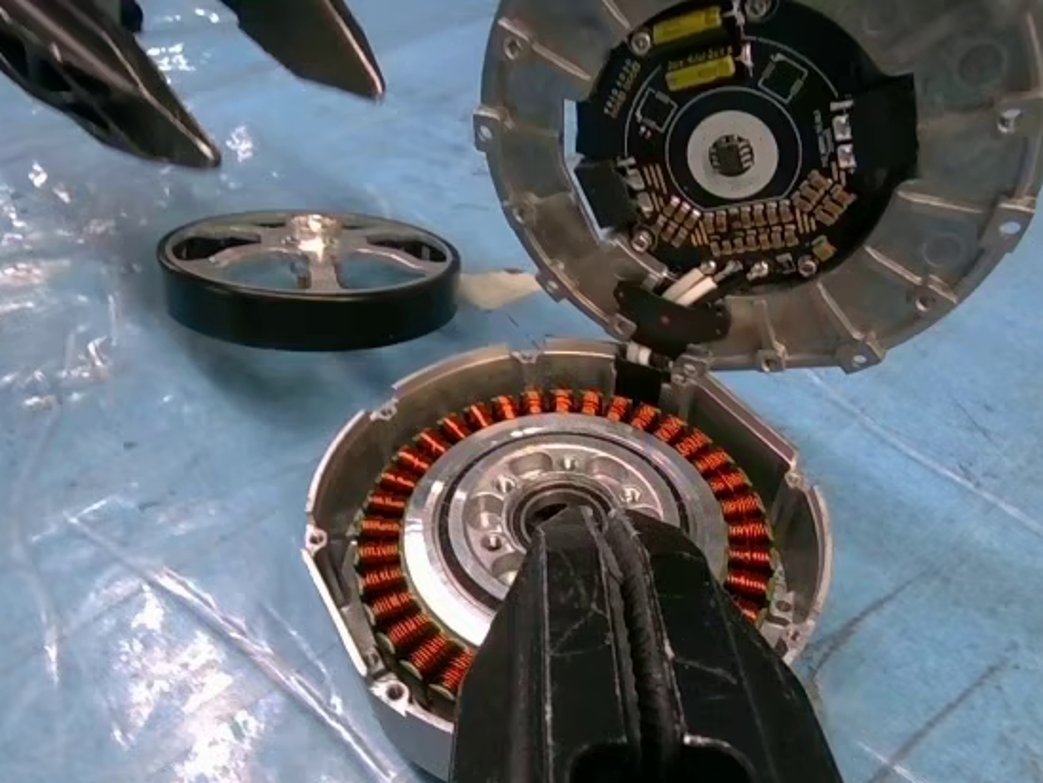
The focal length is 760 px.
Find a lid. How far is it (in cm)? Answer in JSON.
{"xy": [770, 185], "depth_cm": 12.7}
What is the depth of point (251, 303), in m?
0.18
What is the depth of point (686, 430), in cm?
15.6
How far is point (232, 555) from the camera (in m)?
0.17
